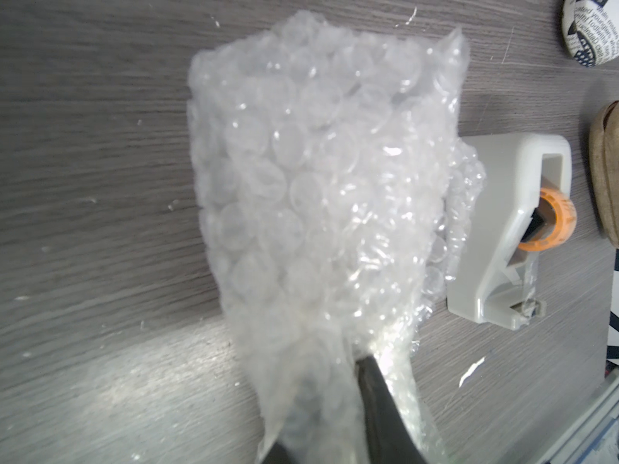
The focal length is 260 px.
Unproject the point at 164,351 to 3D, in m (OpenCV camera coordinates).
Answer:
(-0.060, 0.047, 0.117)

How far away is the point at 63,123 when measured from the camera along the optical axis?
0.094m

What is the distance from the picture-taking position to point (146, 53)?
9.8 cm

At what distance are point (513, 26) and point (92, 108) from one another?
0.245 m

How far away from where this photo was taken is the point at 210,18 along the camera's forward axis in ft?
0.336

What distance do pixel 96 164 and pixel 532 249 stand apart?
20.8 centimetres

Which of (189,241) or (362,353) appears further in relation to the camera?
(189,241)

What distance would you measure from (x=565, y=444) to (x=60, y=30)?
52.7 centimetres

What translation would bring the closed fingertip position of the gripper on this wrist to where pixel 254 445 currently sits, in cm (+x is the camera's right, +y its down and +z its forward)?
(-3.7, 5.4, 4.3)

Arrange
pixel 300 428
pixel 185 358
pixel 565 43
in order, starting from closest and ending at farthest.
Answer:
1. pixel 300 428
2. pixel 185 358
3. pixel 565 43

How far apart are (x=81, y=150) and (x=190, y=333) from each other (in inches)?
2.99

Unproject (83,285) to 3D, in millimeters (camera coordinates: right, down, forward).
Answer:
(-82, 18, 103)

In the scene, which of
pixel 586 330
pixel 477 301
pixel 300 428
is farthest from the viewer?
pixel 586 330

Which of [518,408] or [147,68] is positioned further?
[518,408]

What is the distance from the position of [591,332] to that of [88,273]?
467 mm

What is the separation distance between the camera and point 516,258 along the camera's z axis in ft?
0.470

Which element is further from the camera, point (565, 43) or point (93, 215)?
point (565, 43)

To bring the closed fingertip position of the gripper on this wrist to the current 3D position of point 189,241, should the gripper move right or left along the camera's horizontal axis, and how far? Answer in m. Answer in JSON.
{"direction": "left", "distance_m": 0.059}

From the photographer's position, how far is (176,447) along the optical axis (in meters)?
0.125

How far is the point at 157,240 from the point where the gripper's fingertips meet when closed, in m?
0.084

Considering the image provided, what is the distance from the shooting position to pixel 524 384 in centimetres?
23.5

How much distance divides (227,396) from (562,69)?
12.77 inches

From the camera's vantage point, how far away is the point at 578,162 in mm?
222

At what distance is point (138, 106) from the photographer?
100 mm

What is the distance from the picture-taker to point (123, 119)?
0.099 meters

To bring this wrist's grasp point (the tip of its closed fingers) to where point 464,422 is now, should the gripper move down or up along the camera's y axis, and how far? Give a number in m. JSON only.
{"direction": "down", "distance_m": 0.099}

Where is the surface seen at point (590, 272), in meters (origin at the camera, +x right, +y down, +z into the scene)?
(0.312, 0.042, 0.260)
